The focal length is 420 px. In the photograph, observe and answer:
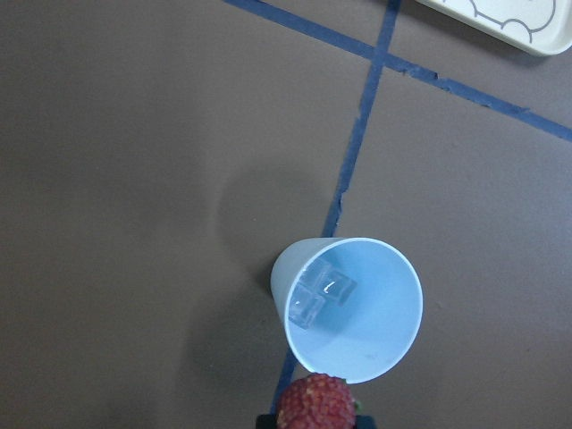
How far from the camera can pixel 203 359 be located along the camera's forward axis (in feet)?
0.922

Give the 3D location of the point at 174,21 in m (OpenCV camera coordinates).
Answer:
(-0.070, -0.123, 0.262)

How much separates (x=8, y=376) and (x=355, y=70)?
300 mm

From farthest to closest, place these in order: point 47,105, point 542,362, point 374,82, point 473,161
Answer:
point 542,362 → point 473,161 → point 374,82 → point 47,105

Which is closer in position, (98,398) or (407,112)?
(98,398)

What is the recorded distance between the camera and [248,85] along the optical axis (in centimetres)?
27.6

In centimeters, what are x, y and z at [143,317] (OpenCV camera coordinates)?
(-9.3, 6.5, 27.0)

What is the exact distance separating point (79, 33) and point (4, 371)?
8.24 inches

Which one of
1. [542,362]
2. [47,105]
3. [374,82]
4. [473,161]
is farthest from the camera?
[542,362]

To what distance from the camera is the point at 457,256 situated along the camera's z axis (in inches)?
12.89

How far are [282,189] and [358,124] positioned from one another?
0.073 m

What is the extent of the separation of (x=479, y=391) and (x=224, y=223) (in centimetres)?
25.2

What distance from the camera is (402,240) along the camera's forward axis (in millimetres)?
314

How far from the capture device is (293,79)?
0.284 m

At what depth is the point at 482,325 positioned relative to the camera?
1.109ft

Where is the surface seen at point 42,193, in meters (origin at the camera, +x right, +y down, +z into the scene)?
(-0.147, -0.014, 0.250)

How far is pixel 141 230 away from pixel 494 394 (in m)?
0.311

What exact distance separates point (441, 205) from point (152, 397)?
0.248 m

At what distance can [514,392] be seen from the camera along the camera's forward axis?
0.351 metres

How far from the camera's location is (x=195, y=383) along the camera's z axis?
0.921ft

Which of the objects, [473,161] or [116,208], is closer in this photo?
[116,208]

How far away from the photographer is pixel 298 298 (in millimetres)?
283

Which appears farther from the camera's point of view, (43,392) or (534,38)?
(534,38)
